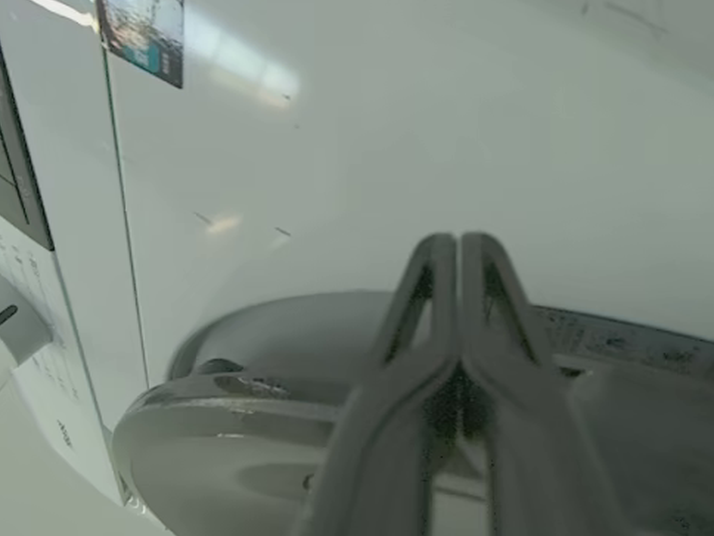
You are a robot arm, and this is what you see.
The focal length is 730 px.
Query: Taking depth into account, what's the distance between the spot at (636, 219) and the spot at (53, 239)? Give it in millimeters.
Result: 218
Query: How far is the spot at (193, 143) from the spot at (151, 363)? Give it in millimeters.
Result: 157
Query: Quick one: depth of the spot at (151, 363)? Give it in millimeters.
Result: 327
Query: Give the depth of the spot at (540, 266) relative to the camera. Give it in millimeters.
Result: 175
